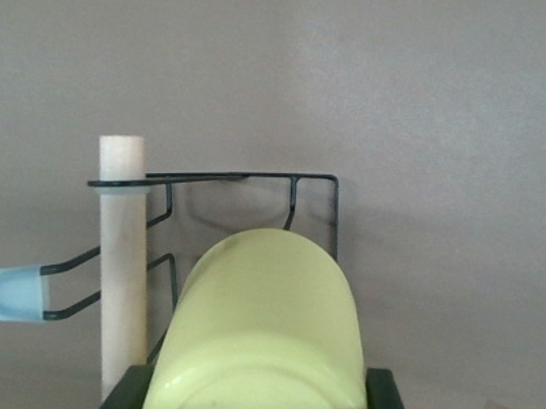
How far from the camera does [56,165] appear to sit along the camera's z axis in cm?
35.0

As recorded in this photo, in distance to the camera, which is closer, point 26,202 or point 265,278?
point 265,278

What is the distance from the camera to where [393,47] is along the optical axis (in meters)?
0.32

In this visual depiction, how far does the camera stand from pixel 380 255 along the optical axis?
12.77 inches

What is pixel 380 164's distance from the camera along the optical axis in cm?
32.1

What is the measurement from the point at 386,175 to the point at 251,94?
0.10m

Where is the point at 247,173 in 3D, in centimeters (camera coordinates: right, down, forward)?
(-1.5, -1.9, 33.0)

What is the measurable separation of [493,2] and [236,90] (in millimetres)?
163

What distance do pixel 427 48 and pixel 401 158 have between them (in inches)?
2.69

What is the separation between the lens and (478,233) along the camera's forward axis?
316 millimetres

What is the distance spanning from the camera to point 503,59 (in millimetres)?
308

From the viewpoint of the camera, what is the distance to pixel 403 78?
0.32 meters

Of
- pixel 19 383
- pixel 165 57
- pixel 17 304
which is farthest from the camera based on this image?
pixel 19 383

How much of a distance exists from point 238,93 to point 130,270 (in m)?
0.18

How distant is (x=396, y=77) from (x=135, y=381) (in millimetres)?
240

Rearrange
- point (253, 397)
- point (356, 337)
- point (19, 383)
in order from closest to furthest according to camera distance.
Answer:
1. point (253, 397)
2. point (356, 337)
3. point (19, 383)

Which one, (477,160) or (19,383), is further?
(19,383)

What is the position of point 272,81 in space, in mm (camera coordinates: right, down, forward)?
(0, -77, 328)

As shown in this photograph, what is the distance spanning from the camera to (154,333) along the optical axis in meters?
0.34

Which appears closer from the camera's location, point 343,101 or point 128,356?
point 128,356

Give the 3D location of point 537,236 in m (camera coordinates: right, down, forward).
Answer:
(0.160, 0.019, 0.311)

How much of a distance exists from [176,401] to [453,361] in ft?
0.80

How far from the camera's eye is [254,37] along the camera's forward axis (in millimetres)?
328
